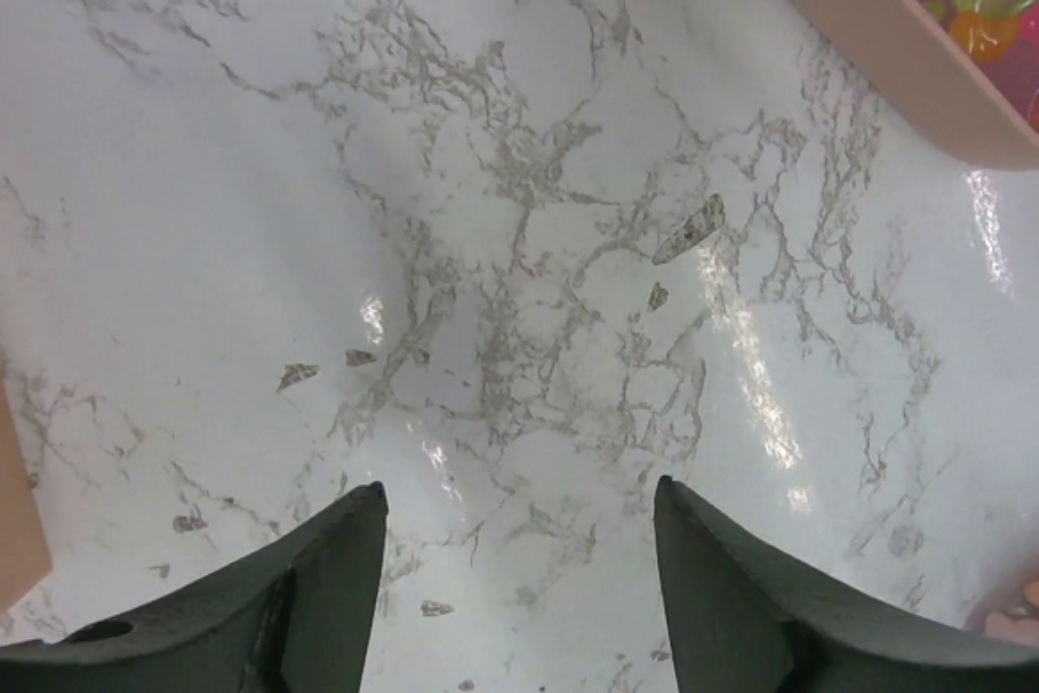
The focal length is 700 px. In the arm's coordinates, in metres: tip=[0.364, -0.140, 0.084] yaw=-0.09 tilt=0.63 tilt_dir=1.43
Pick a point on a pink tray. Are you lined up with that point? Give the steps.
Pink tray: pixel (874, 20)
Going straight down, the gripper lands at: (511, 415)
Gap right in the image ≈ 0.087 m
Gap up in the image ≈ 0.104 m
Image right, in the arm's axes = (cos(yaw), sin(yaw)) = (cos(-0.09), sin(-0.09)) = (0.996, -0.090)
Image up, in the arm's axes = (-sin(yaw), cos(yaw)) = (0.090, 0.996)
Move = gap right × image right + gap up × image up = 0.087 × (0.996, -0.090) + 0.104 × (0.090, 0.996) = (0.096, 0.096) m
New position = tip + move = (0.364, -0.140) + (0.096, 0.096) = (0.460, -0.044) m
Length of the move = √(0.096² + 0.096²) = 0.136 m
Lined up (within 0.02 m)? 0.136 ≥ 0.02, so no
